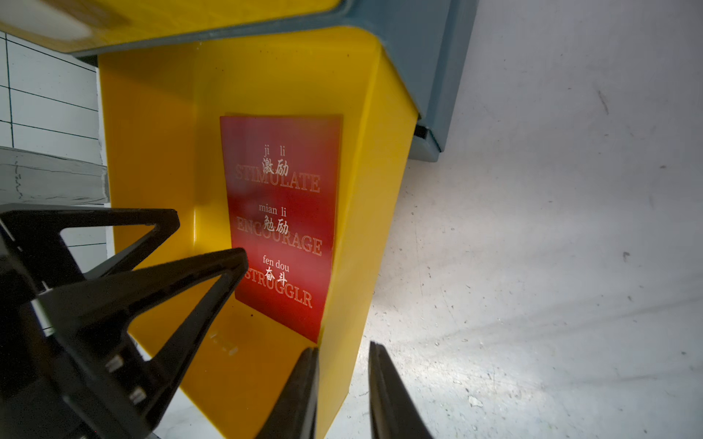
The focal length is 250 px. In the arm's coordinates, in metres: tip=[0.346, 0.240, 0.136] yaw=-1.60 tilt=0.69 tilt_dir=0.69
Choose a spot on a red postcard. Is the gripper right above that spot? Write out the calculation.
Red postcard: pixel (279, 153)
Where the gripper would land: (414, 291)
Offset right in the picture ≈ -0.069 m
Offset up in the picture ≈ 0.094 m
Picture right, in the arm's axes = (cos(yaw), sin(yaw)) = (cos(-1.60), sin(-1.60)) = (-0.029, -1.000)
Picture up, in the arm's axes = (-sin(yaw), cos(yaw)) = (1.000, -0.029)
Move = offset right * picture right + offset up * picture up = -0.069 * (-0.029, -1.000) + 0.094 * (1.000, -0.029) = (0.096, 0.066) m
Goal = tip + move = (0.346, 0.240) + (0.096, 0.066) = (0.442, 0.306) m
Length of the move = sqrt(0.096^2 + 0.066^2) = 0.116 m
Lined up (within 0.02 m)? 0.116 >= 0.02, so no
